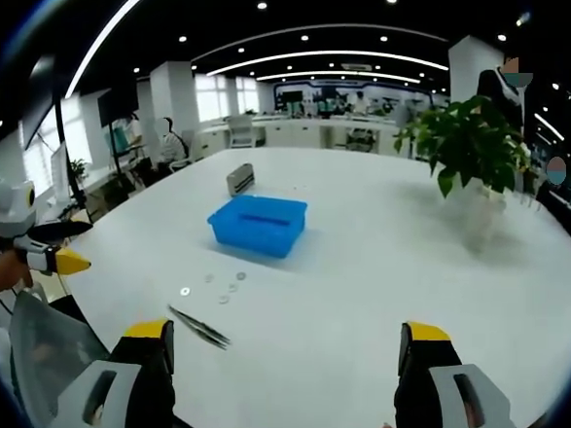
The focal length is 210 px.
**Question:** Which is farther from the spot the photo was taken from, point (x=419, y=307) or point (x=176, y=373)?
**Answer:** point (x=419, y=307)

**Question:** So is point (x=234, y=77) further from the camera than 400 cm, would you say?
**Answer:** yes

**Question:** Tell me the distance between point (x=165, y=270) and point (x=176, y=373).
**Answer:** ~20.4 cm

**Question:** Measure the straight-line distance from point (x=419, y=307) to point (x=234, y=77).
**Answer:** ~675.5 cm

**Question:** Can you tell how far point (x=232, y=341) is from the camera?
**Answer:** ~21.4 cm

**Question:** Does point (x=165, y=270) fall at a range of less than 20 cm from the camera?
**Answer:** no

